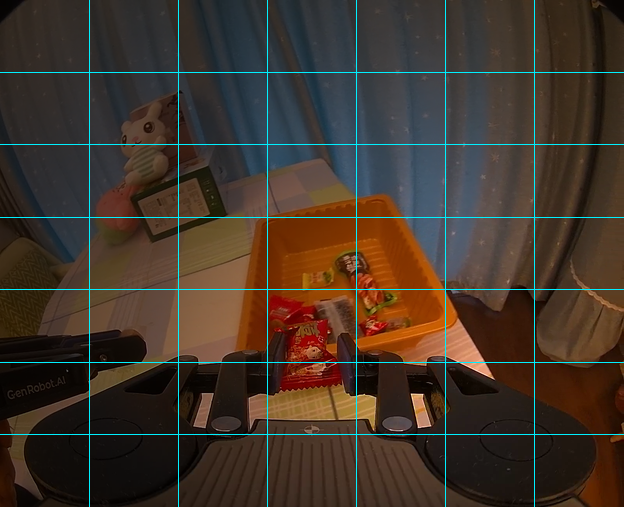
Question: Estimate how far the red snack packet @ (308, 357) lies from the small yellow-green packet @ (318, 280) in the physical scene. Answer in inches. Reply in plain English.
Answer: The small yellow-green packet @ (318, 280) and the red snack packet @ (308, 357) are 10.8 inches apart.

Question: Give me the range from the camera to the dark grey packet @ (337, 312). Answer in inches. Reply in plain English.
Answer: The dark grey packet @ (337, 312) is at a depth of 13.3 inches.

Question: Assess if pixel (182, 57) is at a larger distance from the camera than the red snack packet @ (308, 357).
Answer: yes

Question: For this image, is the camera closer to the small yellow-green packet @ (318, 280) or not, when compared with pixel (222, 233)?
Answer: yes

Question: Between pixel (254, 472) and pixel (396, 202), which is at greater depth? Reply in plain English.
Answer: Between pixel (254, 472) and pixel (396, 202), the greater distance from the camera belongs to pixel (396, 202).

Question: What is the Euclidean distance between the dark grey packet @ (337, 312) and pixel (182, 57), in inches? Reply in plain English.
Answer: The segment joining the dark grey packet @ (337, 312) and pixel (182, 57) has a length of 31.4 inches.

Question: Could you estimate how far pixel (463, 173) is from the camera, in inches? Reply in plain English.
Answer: The depth of pixel (463, 173) is 34.4 inches.

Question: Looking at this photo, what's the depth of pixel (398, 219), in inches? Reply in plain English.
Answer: Pixel (398, 219) is at a depth of 15.3 inches.

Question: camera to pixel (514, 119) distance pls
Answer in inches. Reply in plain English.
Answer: The depth at pixel (514, 119) is 26.6 inches.

